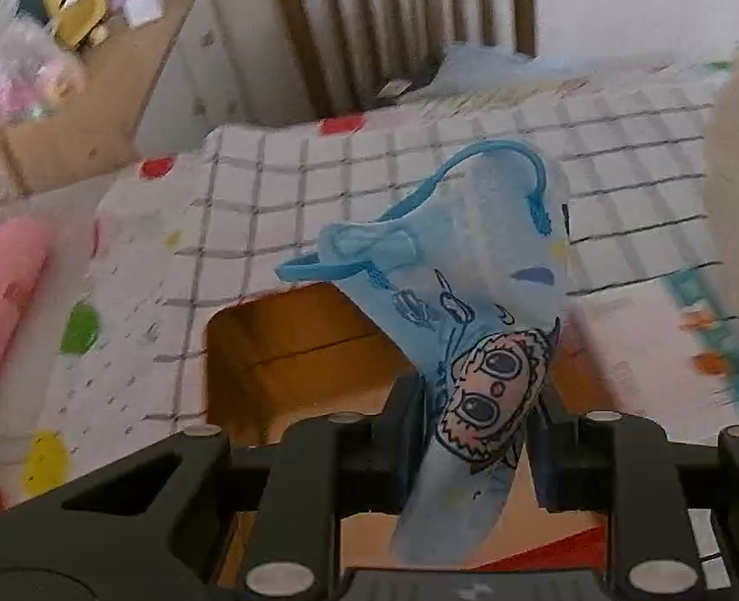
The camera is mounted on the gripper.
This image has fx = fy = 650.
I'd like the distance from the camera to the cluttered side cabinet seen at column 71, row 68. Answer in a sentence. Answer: The distance from the camera to the cluttered side cabinet seen at column 71, row 68 is 0.716 meters.
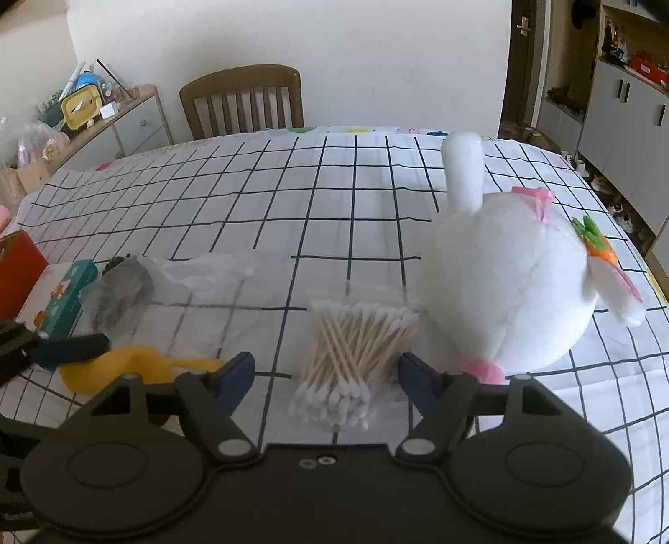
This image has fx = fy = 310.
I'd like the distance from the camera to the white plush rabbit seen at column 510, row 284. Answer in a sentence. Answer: The distance from the camera to the white plush rabbit seen at column 510, row 284 is 0.118 meters.
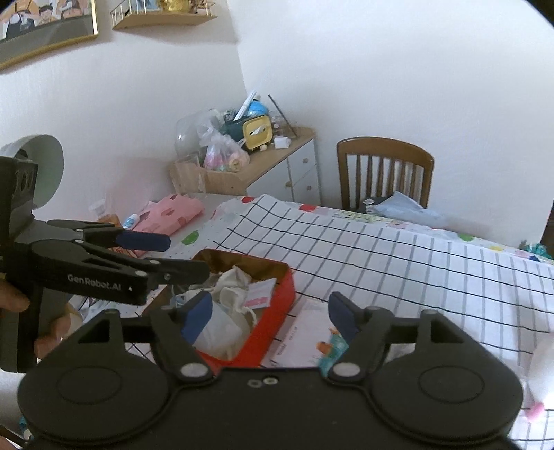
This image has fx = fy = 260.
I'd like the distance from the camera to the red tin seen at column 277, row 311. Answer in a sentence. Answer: The distance from the camera to the red tin seen at column 277, row 311 is 0.350 meters.
